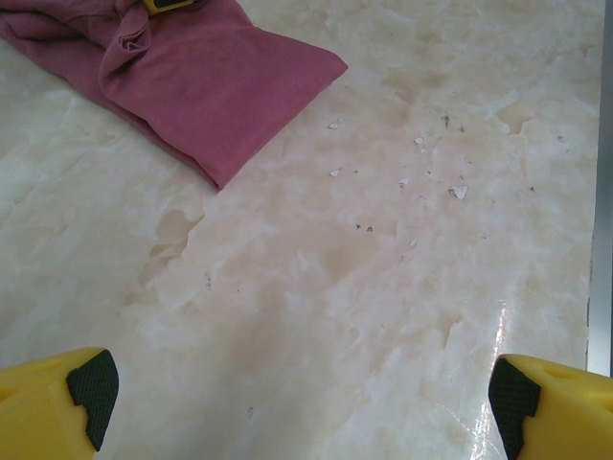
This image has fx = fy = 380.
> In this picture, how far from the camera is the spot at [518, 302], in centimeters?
24.7 centimeters
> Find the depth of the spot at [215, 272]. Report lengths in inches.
9.8 inches
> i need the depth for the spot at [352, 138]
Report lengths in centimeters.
31.4 centimeters
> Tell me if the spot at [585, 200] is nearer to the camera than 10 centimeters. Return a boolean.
False
